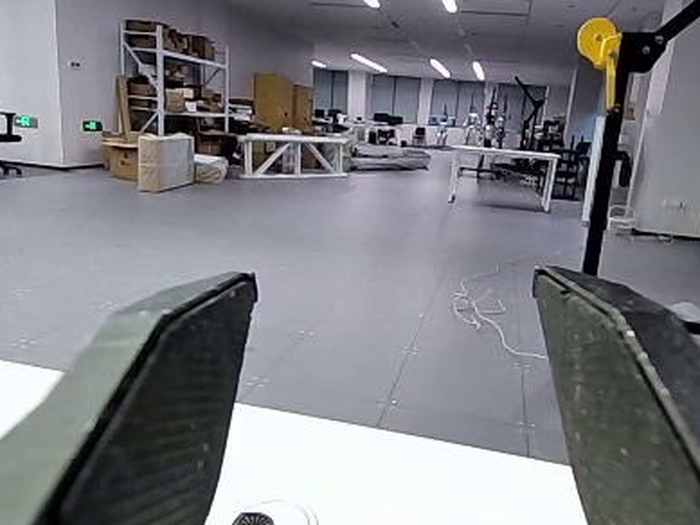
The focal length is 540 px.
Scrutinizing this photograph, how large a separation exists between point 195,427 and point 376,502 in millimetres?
338

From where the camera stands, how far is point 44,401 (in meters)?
0.06

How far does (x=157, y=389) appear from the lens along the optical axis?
0.07 metres

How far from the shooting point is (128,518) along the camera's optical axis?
6.4 cm

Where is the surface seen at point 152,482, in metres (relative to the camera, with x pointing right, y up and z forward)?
(-0.024, -0.027, 0.068)

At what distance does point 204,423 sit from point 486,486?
37.4 centimetres

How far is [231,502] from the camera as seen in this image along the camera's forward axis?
1.234 ft

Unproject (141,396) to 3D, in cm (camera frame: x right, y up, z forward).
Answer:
(-2.4, -1.6, 6.6)

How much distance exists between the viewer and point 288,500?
0.38 m

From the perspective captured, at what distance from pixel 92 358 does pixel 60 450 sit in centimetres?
1.4

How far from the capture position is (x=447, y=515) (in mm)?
374

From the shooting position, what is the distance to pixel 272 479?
400mm

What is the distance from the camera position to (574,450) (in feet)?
0.27

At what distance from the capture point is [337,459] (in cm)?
42.5

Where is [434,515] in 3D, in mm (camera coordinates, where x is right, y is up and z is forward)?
(58, -173, 374)
